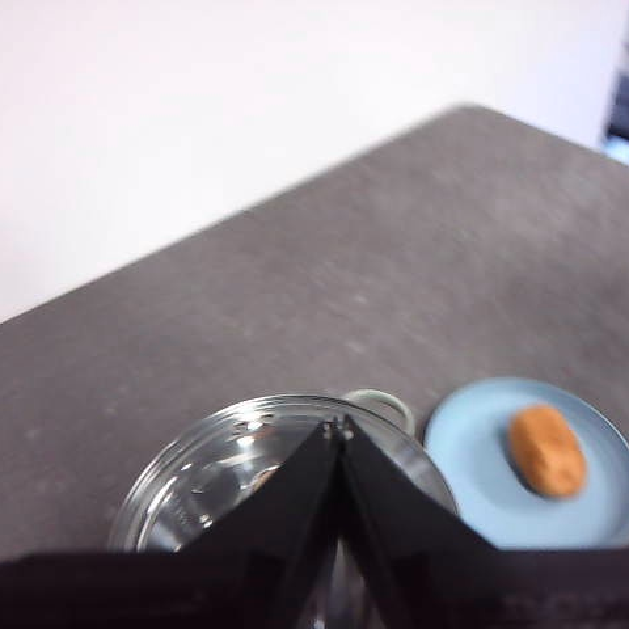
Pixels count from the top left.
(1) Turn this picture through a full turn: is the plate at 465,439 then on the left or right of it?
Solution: Right.
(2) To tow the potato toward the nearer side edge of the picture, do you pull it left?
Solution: No.
